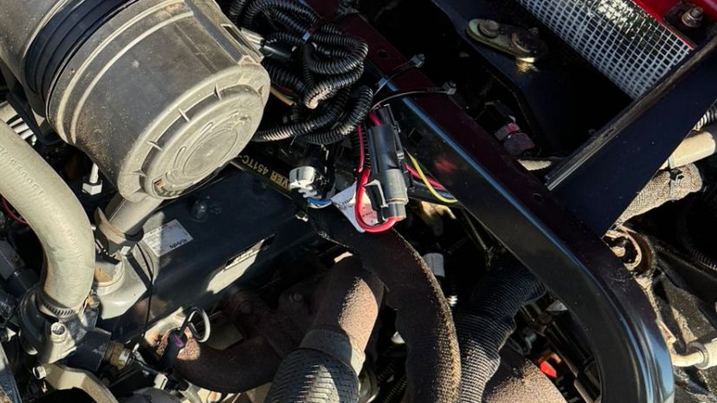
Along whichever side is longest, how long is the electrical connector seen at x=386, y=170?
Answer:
7.1cm
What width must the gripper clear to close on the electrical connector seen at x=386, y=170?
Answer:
2.1cm
